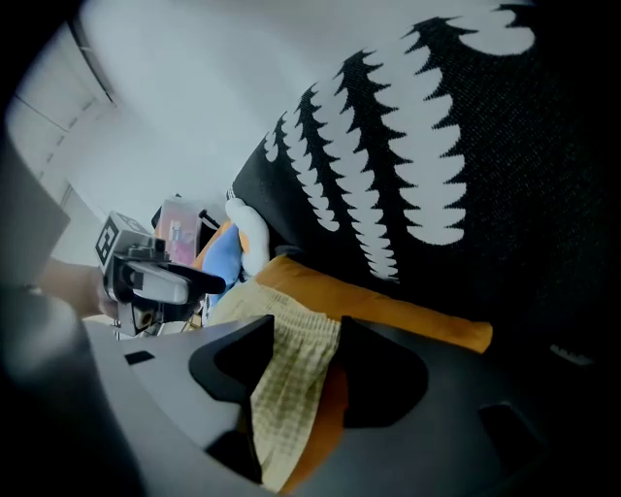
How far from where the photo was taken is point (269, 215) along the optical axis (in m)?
0.39

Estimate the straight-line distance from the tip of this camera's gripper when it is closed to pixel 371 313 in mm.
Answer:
66

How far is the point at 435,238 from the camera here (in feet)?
0.32

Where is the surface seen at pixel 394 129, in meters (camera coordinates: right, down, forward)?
(0.057, -0.076, 0.074)

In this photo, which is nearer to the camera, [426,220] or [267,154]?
[426,220]

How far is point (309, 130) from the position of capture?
0.13 meters

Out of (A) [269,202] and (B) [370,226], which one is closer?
(B) [370,226]

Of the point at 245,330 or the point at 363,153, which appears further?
the point at 363,153

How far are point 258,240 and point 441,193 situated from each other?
445mm

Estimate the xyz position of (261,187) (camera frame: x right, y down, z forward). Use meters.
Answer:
(-0.109, -0.130, 0.314)

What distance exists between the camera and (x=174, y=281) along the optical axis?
11.0 cm

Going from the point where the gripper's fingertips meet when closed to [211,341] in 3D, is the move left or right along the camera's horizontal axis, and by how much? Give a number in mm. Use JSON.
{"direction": "left", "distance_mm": 34}

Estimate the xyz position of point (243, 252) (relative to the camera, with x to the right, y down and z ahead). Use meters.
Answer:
(-0.266, 0.033, 0.561)

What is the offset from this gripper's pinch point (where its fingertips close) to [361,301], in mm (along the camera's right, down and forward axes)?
(60, 4, 31)

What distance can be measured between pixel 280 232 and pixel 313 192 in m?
0.26

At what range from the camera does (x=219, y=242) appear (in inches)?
20.79

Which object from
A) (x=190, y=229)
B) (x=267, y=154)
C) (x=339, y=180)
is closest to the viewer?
(x=339, y=180)

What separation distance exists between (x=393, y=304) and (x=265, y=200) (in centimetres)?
32.9

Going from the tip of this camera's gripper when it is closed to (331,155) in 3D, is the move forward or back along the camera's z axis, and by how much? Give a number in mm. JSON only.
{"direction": "forward", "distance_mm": 23}

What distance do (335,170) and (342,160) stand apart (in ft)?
0.05

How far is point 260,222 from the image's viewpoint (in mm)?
424

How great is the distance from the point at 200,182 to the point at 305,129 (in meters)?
1.70

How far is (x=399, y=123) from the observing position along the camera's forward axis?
70mm

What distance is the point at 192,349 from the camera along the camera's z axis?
0.126ft

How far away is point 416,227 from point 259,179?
304mm

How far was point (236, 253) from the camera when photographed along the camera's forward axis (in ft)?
1.76

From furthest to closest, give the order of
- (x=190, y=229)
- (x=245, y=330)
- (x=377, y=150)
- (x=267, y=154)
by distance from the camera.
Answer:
(x=190, y=229)
(x=267, y=154)
(x=377, y=150)
(x=245, y=330)
